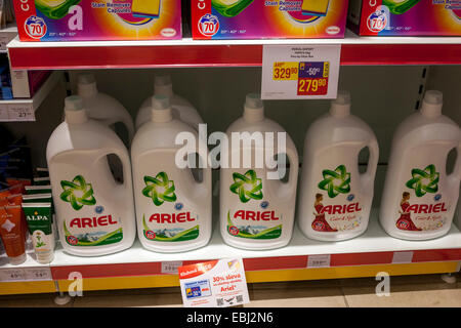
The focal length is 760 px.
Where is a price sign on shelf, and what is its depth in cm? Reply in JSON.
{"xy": [300, 72], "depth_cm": 144.3}
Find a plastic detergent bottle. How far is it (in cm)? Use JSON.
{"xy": [89, 186], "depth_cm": 159.7}
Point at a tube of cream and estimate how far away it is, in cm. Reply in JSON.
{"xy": [40, 230], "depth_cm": 161.6}
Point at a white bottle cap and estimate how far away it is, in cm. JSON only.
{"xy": [253, 108], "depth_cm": 156.7}
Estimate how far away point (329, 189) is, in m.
1.662
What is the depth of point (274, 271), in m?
1.708
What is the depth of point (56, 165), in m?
1.564
